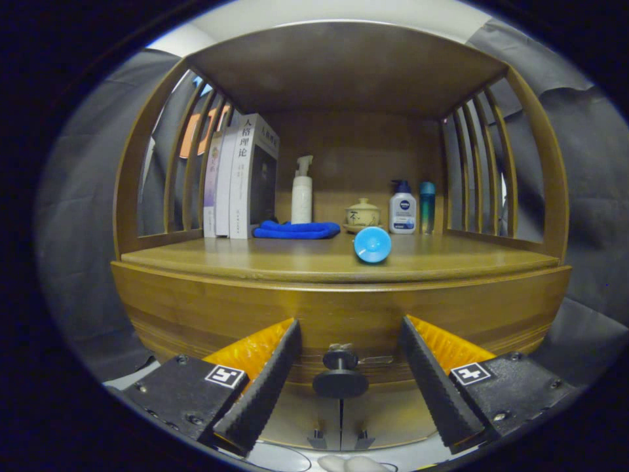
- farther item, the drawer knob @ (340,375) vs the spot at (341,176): spot at (341,176)
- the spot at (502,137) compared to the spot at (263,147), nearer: spot at (502,137)
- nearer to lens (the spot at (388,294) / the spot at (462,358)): spot at (462,358)
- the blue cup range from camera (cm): 17.0
